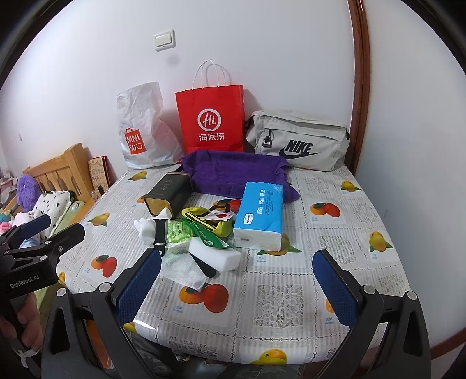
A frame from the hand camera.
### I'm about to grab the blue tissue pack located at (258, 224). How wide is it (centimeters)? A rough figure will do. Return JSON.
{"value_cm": 8}

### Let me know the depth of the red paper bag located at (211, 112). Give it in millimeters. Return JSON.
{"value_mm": 571}

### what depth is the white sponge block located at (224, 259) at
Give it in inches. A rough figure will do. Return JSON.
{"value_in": 11}

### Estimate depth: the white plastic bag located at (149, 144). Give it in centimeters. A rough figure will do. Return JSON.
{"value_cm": 57}

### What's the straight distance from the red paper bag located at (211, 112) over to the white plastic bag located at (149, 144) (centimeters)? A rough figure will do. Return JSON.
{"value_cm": 25}

